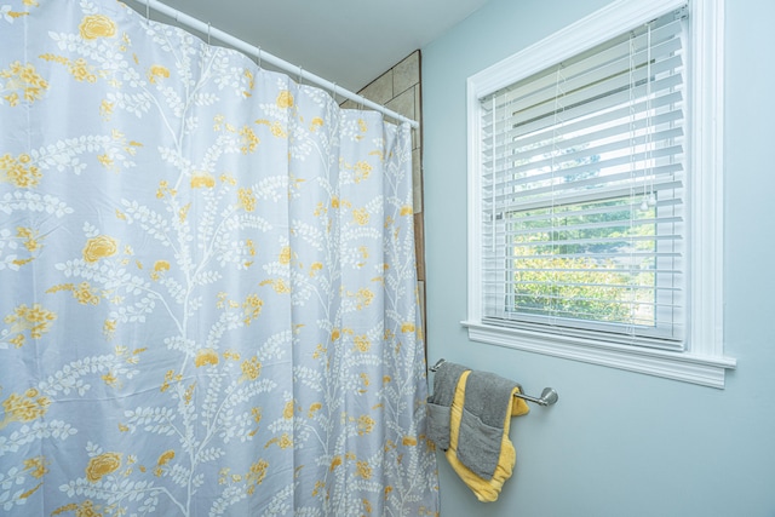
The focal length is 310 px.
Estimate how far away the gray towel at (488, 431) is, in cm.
110.1
